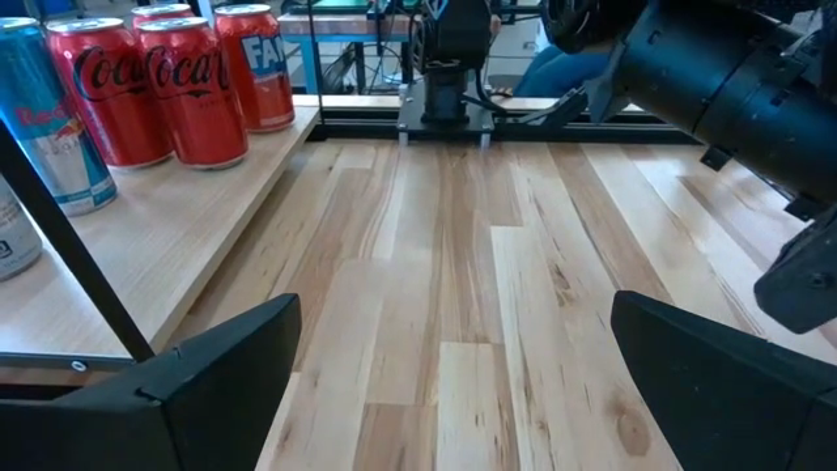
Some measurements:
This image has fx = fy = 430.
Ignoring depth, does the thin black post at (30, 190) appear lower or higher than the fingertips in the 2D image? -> higher
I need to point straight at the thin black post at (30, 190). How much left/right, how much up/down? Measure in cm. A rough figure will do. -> 16cm to the left / 2cm up
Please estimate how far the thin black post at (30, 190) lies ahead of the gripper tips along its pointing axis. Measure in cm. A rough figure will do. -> 6cm
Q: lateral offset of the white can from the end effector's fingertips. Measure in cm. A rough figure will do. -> 27cm to the left
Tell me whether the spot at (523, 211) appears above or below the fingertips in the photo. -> above
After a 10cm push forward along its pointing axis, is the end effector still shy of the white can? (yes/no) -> yes
